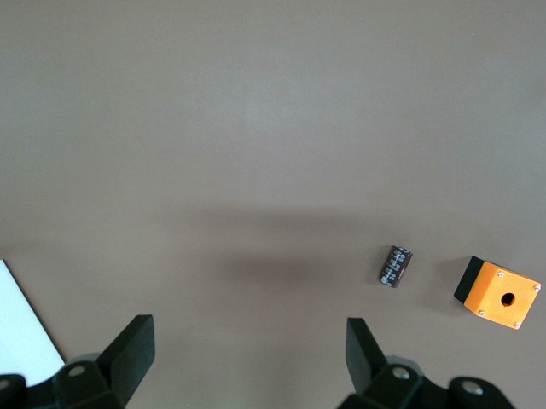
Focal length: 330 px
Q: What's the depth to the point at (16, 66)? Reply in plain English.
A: From the lens, the point at (16, 66) is about 49.3 cm away.
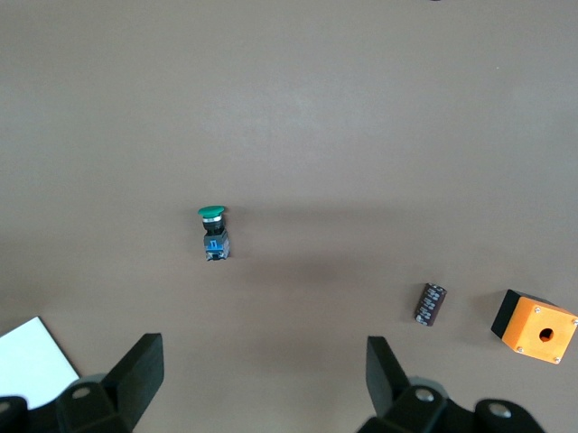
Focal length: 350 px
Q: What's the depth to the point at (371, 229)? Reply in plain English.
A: From the lens, the point at (371, 229) is about 54.5 cm away.
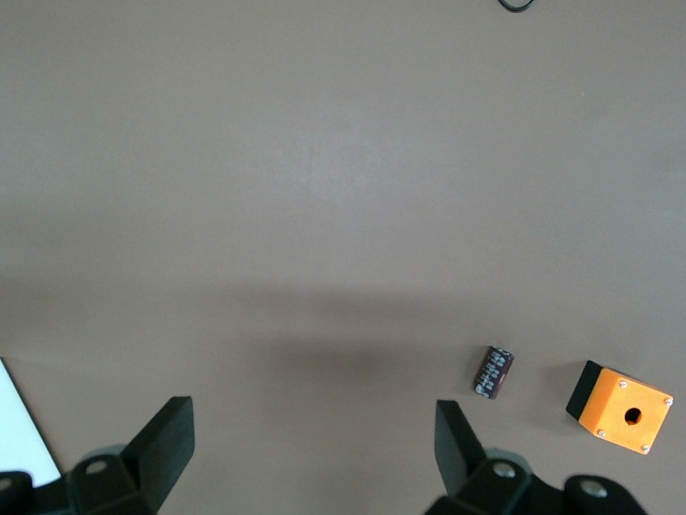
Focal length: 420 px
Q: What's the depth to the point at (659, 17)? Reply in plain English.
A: From the lens, the point at (659, 17) is about 50.4 cm away.
